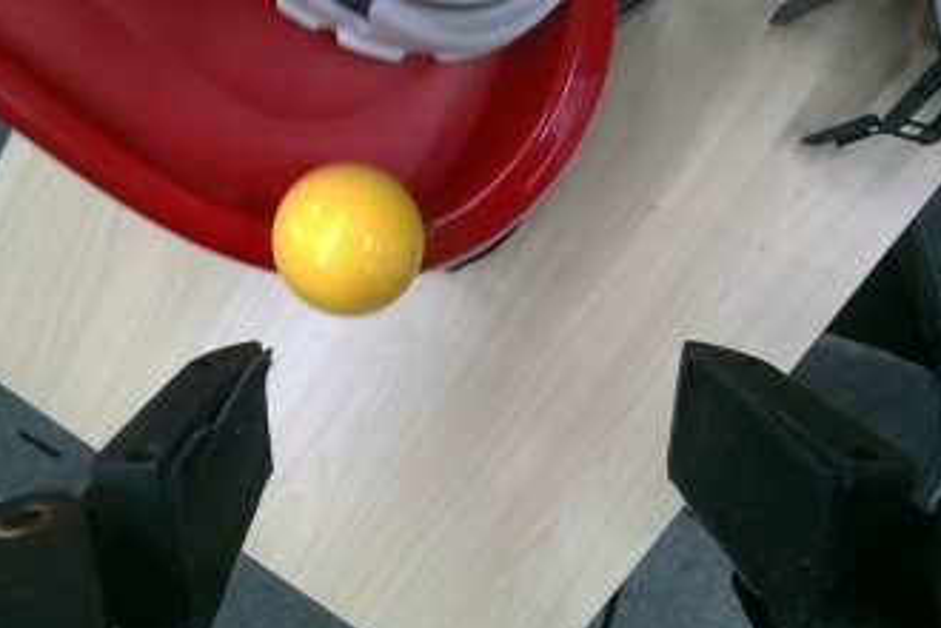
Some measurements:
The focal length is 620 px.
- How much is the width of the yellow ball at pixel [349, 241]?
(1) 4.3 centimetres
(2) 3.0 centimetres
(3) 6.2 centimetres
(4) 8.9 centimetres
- 2
